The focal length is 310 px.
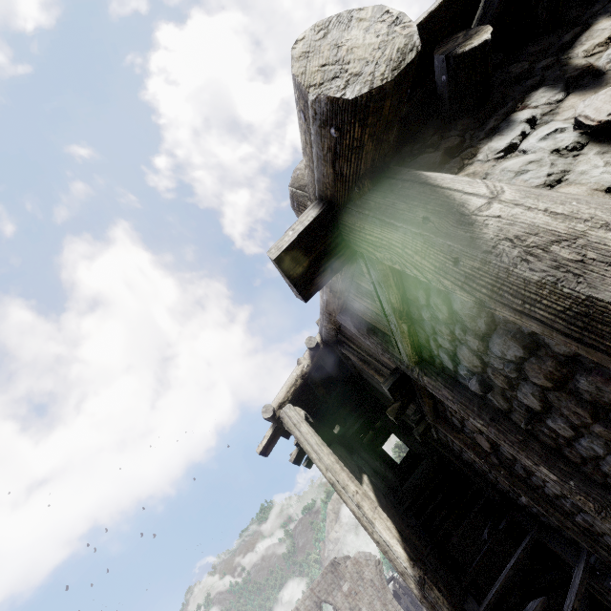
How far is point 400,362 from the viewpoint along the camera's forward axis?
378 cm

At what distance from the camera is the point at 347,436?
1038 cm

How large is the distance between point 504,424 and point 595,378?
159cm

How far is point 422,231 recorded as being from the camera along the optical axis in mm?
1480

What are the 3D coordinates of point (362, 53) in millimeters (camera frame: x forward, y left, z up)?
(1271, -236, 1047)

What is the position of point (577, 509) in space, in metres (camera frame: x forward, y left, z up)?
(3.31, -2.95, -2.21)

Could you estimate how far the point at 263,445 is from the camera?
7289 millimetres

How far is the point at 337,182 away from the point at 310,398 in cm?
753

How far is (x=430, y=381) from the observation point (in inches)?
136

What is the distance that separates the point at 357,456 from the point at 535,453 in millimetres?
8048

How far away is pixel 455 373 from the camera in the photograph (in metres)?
3.04

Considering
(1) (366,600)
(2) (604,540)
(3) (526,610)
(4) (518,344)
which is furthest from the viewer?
(1) (366,600)

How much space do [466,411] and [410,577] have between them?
3.22 metres

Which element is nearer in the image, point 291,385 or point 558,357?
point 558,357

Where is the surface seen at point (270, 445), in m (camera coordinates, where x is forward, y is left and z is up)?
(7.52, 0.86, -3.44)

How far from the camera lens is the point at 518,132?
1.72m

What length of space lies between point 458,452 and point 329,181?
275 inches

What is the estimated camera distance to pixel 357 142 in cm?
141

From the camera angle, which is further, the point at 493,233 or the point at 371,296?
the point at 371,296

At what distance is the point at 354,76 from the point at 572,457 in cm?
307

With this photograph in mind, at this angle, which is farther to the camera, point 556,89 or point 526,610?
point 526,610

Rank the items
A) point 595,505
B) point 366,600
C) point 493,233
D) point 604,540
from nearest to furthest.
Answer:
1. point 493,233
2. point 595,505
3. point 604,540
4. point 366,600

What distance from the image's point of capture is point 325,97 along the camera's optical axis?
1237 mm
